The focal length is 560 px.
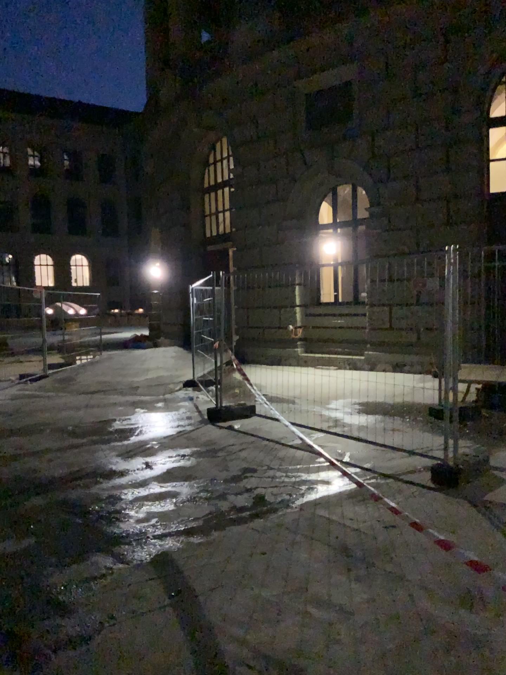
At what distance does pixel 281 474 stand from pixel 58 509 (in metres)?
1.84

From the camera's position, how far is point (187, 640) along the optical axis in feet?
8.10

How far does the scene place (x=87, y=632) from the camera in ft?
8.28

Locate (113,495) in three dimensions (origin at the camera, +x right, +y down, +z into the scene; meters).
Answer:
(-1.07, 1.28, 4.34)

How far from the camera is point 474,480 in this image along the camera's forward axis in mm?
4523

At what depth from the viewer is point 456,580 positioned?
9.69 feet

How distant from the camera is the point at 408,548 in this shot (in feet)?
11.1

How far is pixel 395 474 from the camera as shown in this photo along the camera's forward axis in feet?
15.6

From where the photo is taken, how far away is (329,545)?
11.2 feet

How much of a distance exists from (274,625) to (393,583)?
29.0 inches

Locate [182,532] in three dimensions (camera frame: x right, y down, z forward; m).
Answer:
(-0.45, 1.31, 3.64)

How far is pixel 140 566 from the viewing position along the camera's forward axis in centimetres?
316

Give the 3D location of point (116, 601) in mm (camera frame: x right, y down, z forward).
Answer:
(-676, 1346, 2791)

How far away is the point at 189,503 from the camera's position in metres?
4.18
